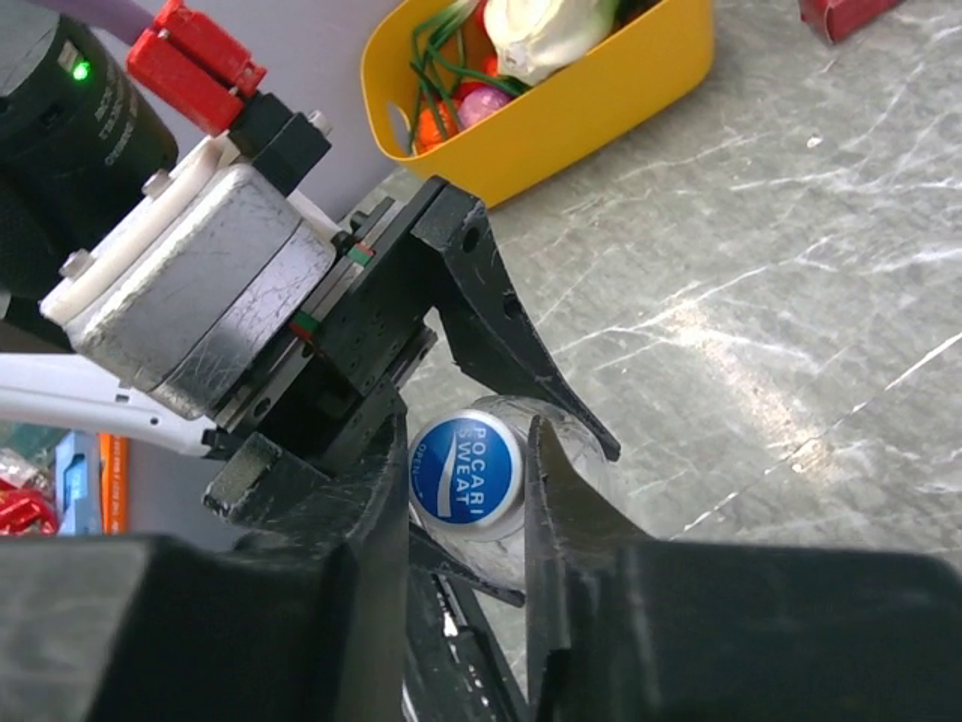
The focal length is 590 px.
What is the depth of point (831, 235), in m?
0.435
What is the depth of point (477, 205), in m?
0.166
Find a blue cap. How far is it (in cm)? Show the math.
Pixel: (466, 459)
Endpoints: (465, 409), (465, 536)
Size in the image = 536 − 409 = 127 px
Actual size ≈ 3.0 cm
Distance = focal length × actual size ÷ size in the image = 590 × 3.0 ÷ 127 = 13.9 cm
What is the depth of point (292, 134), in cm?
11.0
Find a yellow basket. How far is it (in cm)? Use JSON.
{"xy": [656, 59], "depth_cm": 47.0}
